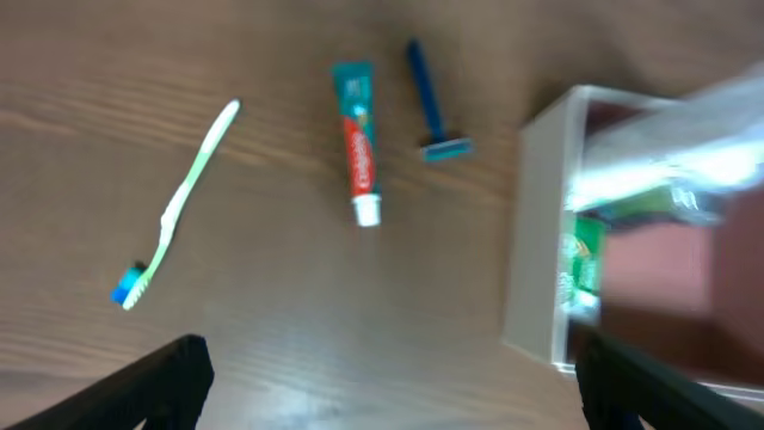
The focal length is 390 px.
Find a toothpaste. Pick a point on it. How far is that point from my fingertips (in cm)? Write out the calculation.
Where the fingertips would meet: pixel (381, 353), depth ≈ 9.5 cm
Toothpaste: pixel (351, 73), depth ≈ 34.1 cm
Forward = object depth − fingertip depth = 34.1 − 9.5 = 24.6 cm
Right of the fingertips ≈ -2.9 cm
Down from the fingertips ≈ -15.9 cm
Straight-line distance = √(forward² + right² + down²) = √(24.6² + (-2.9)² + (-15.9)²) = 29.4 cm
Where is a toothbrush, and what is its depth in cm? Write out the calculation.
Pixel: (136, 280)
Opposite edges: (120, 305), (239, 105)
Size in the image = √((239 − 120)² + (305 − 105)²) = 233 px
True size ≈ 18.8 cm
Distance from the camera = focal length × true size ÷ size in the image = 390 × 18.8 ÷ 233 = 31.5 cm
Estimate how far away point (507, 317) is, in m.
0.32
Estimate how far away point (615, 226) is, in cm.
32.9
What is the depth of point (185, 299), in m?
0.31
